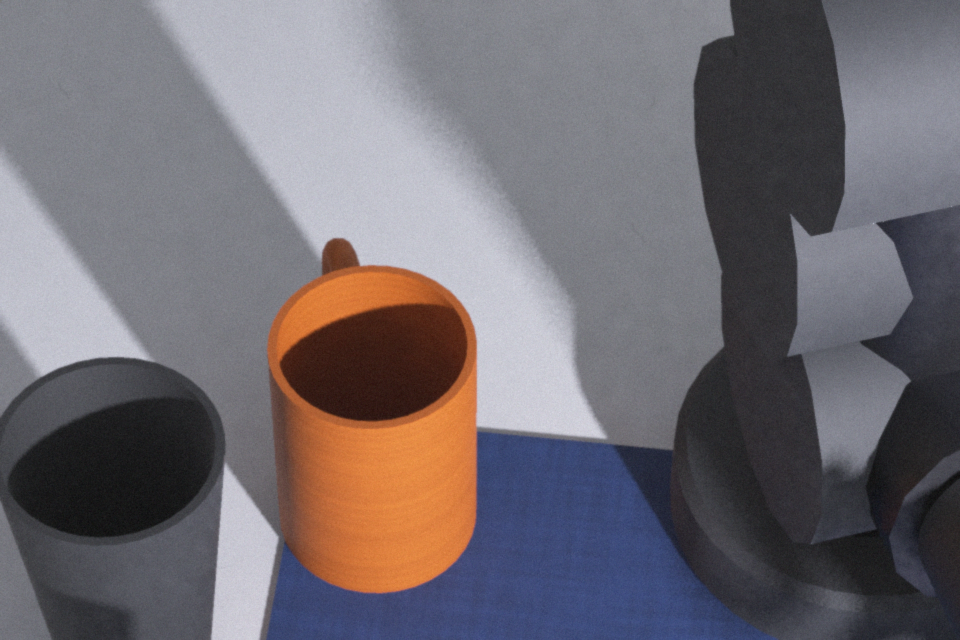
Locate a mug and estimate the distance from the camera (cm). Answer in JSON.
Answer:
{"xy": [377, 473], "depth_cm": 105.2}

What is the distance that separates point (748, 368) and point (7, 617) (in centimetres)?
26.0

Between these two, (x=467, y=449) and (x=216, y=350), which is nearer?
(x=467, y=449)

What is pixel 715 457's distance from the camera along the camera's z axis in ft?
3.60

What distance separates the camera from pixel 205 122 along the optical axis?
1.24m

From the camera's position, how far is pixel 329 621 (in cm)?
109.7

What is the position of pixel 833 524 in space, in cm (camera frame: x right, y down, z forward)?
(10.7, 6.2, 101.0)

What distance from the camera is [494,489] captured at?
44.53 inches

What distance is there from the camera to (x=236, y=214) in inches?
47.66

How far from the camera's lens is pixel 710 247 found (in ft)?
3.94

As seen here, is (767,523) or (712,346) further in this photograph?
(712,346)

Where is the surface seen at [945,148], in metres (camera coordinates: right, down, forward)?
(0.123, -0.045, 0.879)

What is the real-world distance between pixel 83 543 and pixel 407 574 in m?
0.15

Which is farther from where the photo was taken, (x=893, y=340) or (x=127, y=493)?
(x=127, y=493)

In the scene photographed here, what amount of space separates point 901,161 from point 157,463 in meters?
0.29

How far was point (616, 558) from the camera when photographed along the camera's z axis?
3.653 feet

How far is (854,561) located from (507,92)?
10.47 inches

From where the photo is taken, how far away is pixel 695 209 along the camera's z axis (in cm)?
121.3
